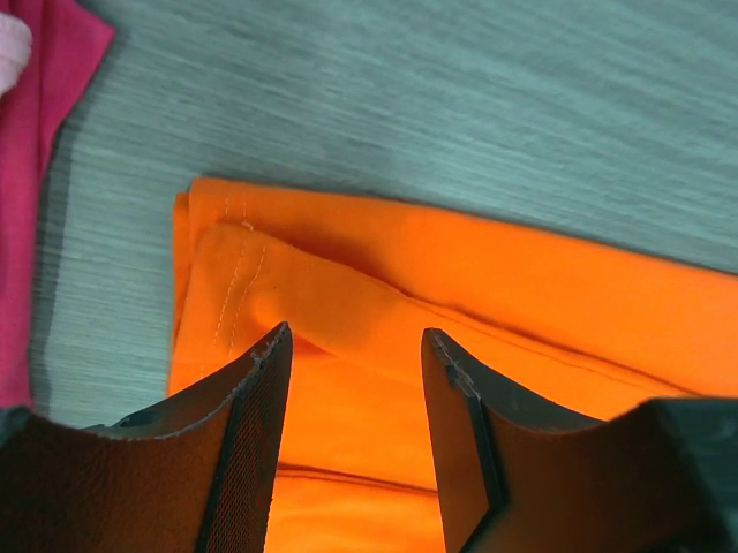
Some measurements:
If the orange cloth at pixel 597,327 were pushed directly toward the centre of the photo, which way would it move in the image, left or right?
Left.

If someone blew on the magenta cloth at pixel 73,39 from the side facing away from the middle of the photo, which way would it drift in the image, right or left?
Right.

Would the magenta cloth at pixel 73,39 get closer to the centre if the camera's view shifted left?
Yes.

